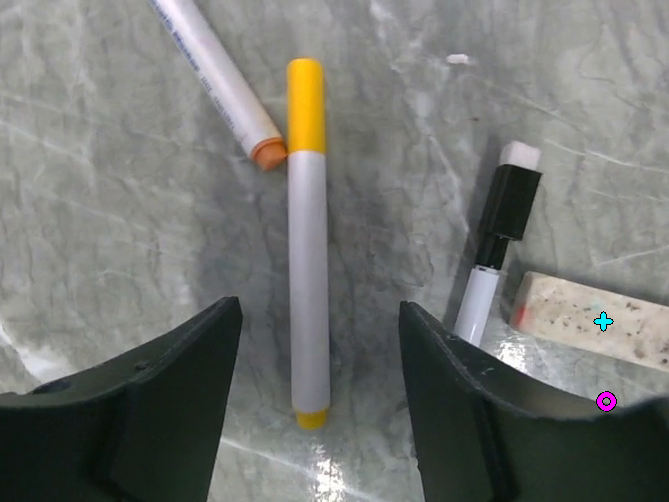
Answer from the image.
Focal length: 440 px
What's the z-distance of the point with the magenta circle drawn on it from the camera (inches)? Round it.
6
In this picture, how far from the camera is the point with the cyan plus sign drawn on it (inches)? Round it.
5
